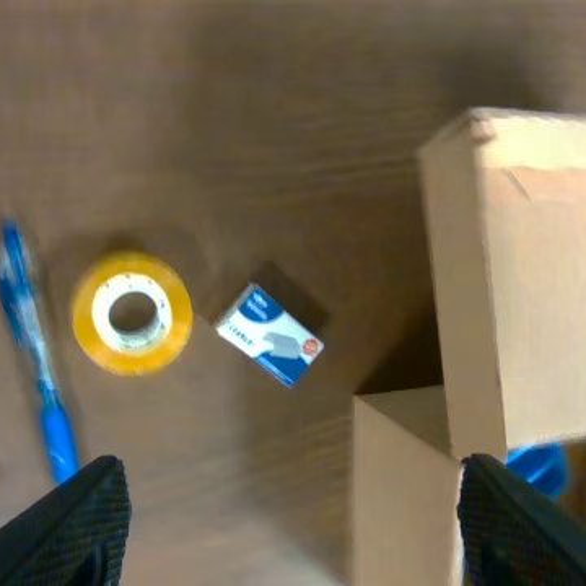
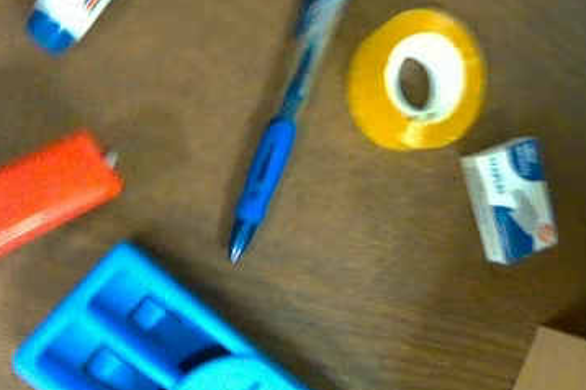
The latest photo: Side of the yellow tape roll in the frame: right.
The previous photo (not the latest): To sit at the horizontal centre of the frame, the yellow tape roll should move right.
